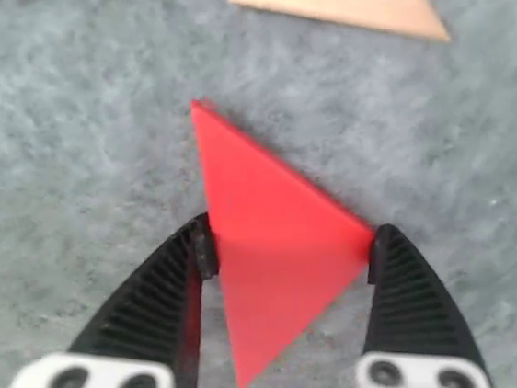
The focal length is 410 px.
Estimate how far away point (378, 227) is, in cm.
11.9
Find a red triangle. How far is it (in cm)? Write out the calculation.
Pixel: (292, 247)
Edges: (217, 244), (359, 220)
Span in pixels = √((359 - 217)² + (244 - 220)²) = 144 px
True span ≈ 4.0 cm
Depth = focal length × true span / span in pixels = 410 × 4.0 / 144 = 11.4 cm
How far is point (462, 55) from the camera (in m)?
0.101
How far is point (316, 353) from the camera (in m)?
0.148
